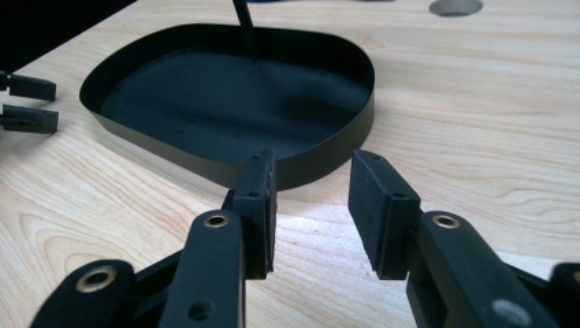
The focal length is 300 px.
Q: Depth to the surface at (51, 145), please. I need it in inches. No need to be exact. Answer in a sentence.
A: The depth of the surface at (51, 145) is 11 inches.
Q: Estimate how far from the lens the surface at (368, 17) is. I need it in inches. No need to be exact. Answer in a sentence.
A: Seen from the camera, the surface at (368, 17) lies at a depth of 13 inches.
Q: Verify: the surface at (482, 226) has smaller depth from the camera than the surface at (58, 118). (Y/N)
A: Y
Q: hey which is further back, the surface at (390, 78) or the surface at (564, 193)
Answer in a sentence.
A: Of the surface at (390, 78) and the surface at (564, 193), the camera is farther from the surface at (390, 78).
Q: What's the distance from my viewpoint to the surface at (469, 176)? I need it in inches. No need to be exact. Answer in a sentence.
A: The surface at (469, 176) lies at roughly 7 inches from the camera.
